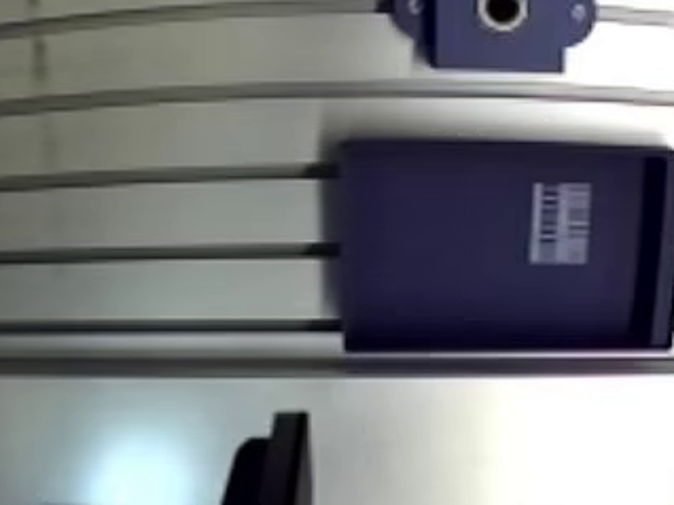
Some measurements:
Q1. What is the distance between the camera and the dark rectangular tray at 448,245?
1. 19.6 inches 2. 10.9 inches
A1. 1.

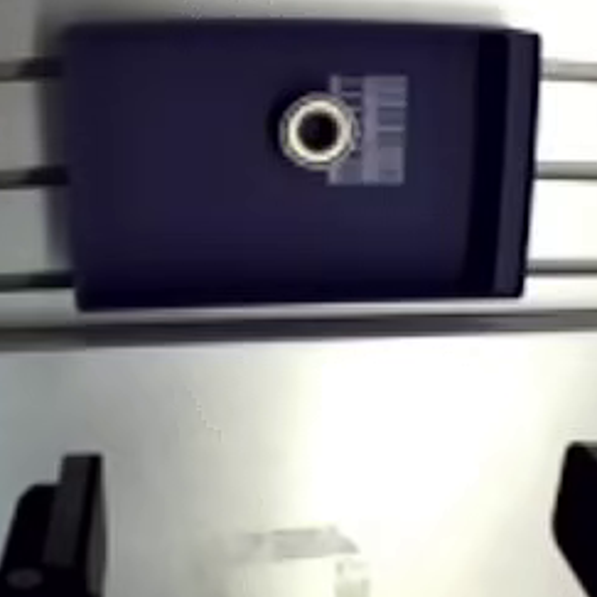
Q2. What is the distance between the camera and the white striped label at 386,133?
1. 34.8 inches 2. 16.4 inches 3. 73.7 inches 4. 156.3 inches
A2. 2.

